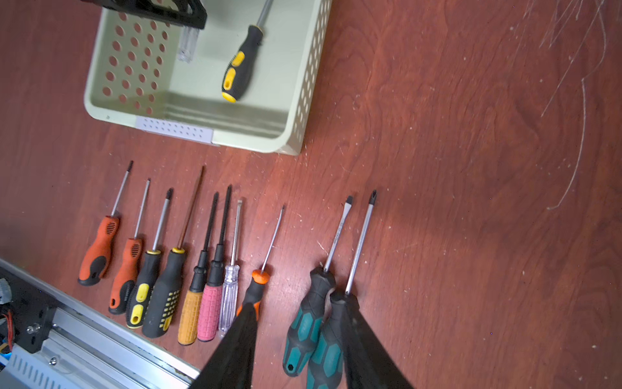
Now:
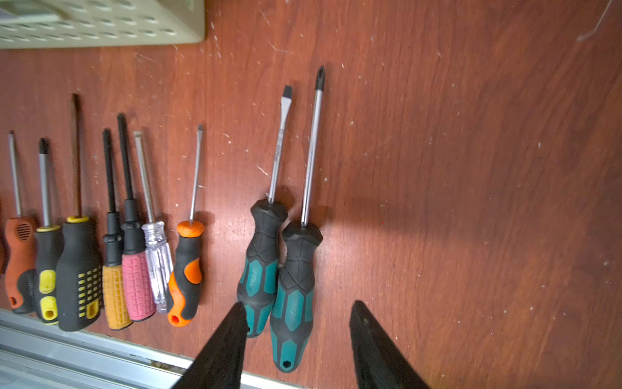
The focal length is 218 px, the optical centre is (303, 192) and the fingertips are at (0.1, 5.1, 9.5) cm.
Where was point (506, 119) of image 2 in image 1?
[499, 249]
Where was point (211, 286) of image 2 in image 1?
[261, 325]
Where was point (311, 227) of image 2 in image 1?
[352, 297]
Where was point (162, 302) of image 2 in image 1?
[224, 330]
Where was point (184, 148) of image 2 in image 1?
[267, 217]
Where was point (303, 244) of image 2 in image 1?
[345, 309]
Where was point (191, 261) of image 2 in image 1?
[256, 302]
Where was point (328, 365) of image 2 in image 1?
out of view
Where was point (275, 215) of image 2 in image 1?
[329, 282]
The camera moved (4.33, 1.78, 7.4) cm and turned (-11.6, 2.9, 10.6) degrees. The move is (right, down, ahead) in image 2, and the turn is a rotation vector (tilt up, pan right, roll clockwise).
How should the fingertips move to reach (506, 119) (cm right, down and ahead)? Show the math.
Same point in image 1: (499, 249)
Lens distortion: small, but non-square pixels can throw off triangulation
Estimated depth ~ 14.2 cm
Right of the camera ~ 13.2 cm
Down from the camera ~ -4.5 cm
Offset = (right, down, depth) - fingertips = (13.2, -4.5, 14.2) - (0.1, 5.1, 9.5) = (13.1, -9.6, 4.7) cm
Is that point where the fingertips would close? no
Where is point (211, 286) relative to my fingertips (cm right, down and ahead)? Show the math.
Same point in image 1: (261, 325)
Lens distortion: small
With the camera's turn undone = (261, 325) rotated by (11.6, -2.9, -10.6) degrees = (273, 277)
Disparity in x = 273 - 211 = 62 px
Pixels from centre = 273 - 303 = -30 px
Depth = (focal length * move right - pixels from centre * move ahead) / disparity = (218 * 4.33 - (-30) * 7.4) / 62 = (943.94 - (-222)) / 62 = 1165.94 / 62 = 18.8 cm
Right of the camera ~ -8.0 cm
Down from the camera ~ 7.6 cm
Offset = (right, down, depth) - fingertips = (-8.0, 7.6, 18.8) - (0.1, 5.1, 9.5) = (-8.1, 2.5, 9.3) cm
Is that point where the fingertips would close? no
